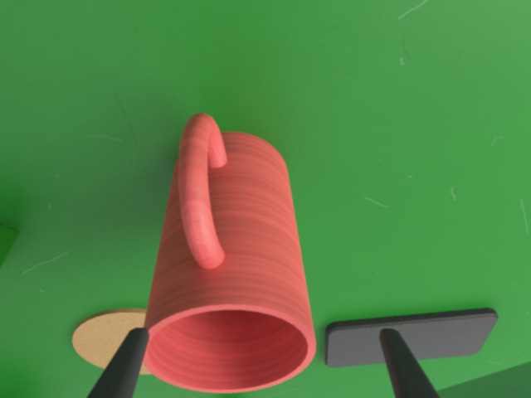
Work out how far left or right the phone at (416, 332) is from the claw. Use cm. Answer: I need to move sideways to line up with the phone at (416, 332), and the move is 13.2 centimetres to the right.
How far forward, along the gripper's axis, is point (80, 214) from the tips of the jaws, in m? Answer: The forward distance from the fingertips along the approach axis to point (80, 214) is 0.112 metres.
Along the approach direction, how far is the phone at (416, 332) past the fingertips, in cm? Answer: The gripper's remaining advance to be level with the phone at (416, 332) is 13.9 centimetres.
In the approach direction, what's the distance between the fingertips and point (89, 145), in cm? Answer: Measured along the approach axis, the fingertips are short of point (89, 145) by 10.6 centimetres.
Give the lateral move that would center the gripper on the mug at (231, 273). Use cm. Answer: The lateral move that lines the hand up with the mug at (231, 273) is 1.2 centimetres to the left.
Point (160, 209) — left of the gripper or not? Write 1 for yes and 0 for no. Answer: 1
